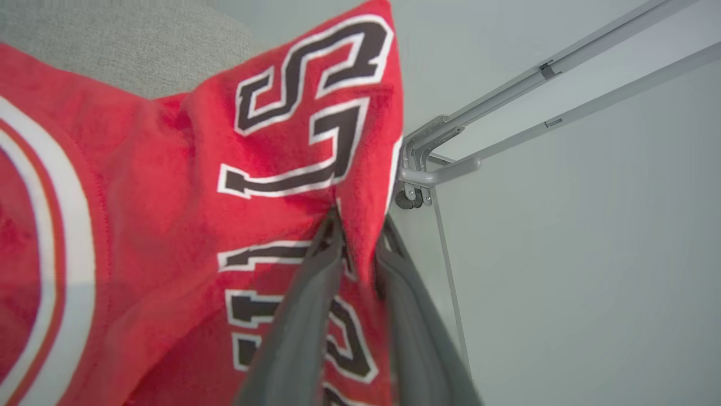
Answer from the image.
Camera-wise, the point at 637,275 or the point at 596,151, which is closer? Answer: point at 637,275
Find the distance between the point at 596,151 and the point at 657,36. Report lengths in centimeters. Digits only. Answer: 22.5
What depth would a depth sensor at the camera report for the point at 468,168 in centimeters? Digits only. Answer: 77.6
How far is the point at 514,168 from me, looking through this camera in centimeters? Digits only. Answer: 71.0
What's the depth to the point at 525,85 in centimeters? Digits only. Answer: 61.1
Camera distance of the point at 657,36 in centimeters? Digits only. Answer: 45.7
